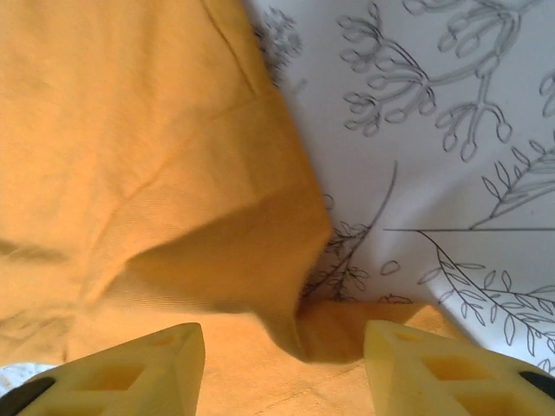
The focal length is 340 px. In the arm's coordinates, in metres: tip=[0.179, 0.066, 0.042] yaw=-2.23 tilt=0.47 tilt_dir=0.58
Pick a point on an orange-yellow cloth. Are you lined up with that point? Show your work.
Orange-yellow cloth: at (160, 199)
Going straight down, the gripper lands at: (324, 280)
Gap right in the picture ~ -0.068 m
Gap up in the picture ~ 0.026 m
Picture right, in the arm's axes = (cos(yaw), sin(yaw)) = (cos(-2.23), sin(-2.23)) = (-0.612, -0.790)
Picture up, in the arm's axes = (-sin(yaw), cos(yaw)) = (0.790, -0.612)
Move = gap right * picture right + gap up * picture up = -0.068 * (-0.612, -0.790) + 0.026 * (0.790, -0.612) = (0.062, 0.038) m
Goal = tip + move = (0.179, 0.066) + (0.062, 0.038) = (0.241, 0.104) m
Distance to move = sqrt(0.062**2 + 0.038**2) = 0.073 m
Lined up (within 0.02 m)? 0.073 >= 0.02, so no
